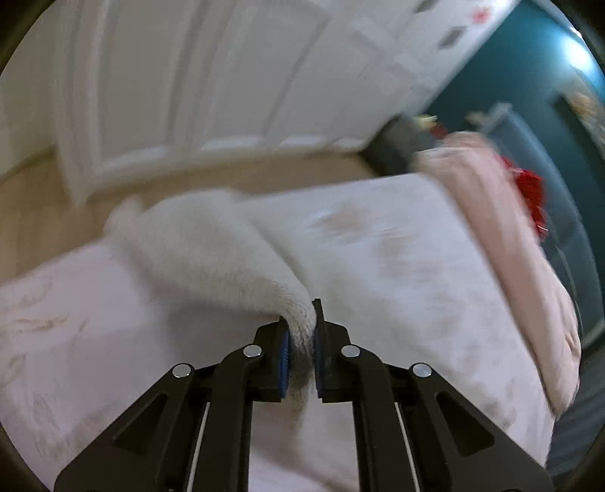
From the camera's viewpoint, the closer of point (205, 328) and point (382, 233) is point (205, 328).
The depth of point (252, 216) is 19 cm.
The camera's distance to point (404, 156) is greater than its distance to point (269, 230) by 105 cm.
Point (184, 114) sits 57 cm from the camera.
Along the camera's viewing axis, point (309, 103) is 85 cm out.
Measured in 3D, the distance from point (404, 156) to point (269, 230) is 135 cm.
